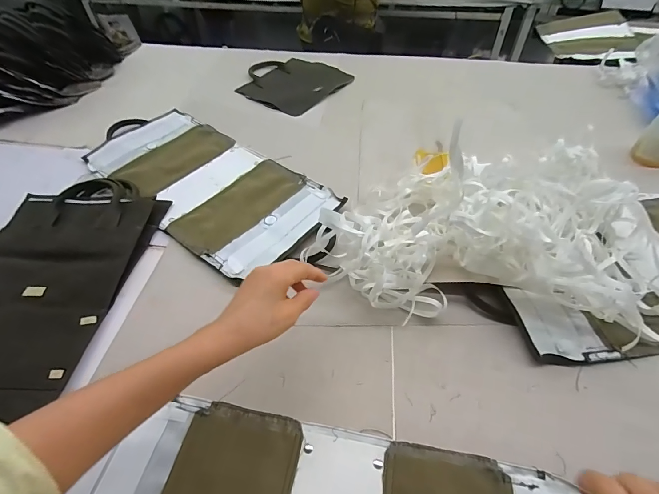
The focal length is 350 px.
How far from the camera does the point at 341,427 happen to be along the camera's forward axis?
388 millimetres

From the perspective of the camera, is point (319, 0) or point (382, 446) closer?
point (382, 446)

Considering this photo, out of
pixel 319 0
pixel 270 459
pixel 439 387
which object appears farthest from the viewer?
pixel 319 0

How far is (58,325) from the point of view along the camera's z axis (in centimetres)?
46.0

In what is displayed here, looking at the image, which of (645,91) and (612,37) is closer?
(645,91)

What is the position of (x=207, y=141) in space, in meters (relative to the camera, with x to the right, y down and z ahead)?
(-0.269, -0.233, 0.772)

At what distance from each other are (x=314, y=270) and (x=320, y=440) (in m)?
0.183

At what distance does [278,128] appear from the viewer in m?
0.800

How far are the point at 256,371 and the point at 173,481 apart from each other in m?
0.130

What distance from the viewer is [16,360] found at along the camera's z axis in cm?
42.5

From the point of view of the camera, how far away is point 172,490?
0.340 meters

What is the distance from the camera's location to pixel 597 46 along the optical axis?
3.952 ft

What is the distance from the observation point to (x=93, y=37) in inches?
40.13

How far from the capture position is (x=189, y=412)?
391 millimetres

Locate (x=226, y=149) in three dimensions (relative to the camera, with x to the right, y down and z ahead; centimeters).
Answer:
(-21.9, -20.7, 74.7)

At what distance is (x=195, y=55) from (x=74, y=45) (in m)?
0.314

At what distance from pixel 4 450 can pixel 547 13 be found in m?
2.524

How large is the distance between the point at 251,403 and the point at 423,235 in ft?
0.996

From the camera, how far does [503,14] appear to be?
196.0 cm

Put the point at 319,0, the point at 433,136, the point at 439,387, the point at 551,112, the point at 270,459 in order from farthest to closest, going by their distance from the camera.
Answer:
the point at 319,0 > the point at 551,112 > the point at 433,136 > the point at 439,387 > the point at 270,459

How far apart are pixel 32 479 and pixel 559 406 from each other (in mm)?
485

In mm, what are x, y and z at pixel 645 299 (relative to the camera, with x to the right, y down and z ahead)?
(441, 73, 489)

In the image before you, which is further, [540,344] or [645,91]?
[645,91]
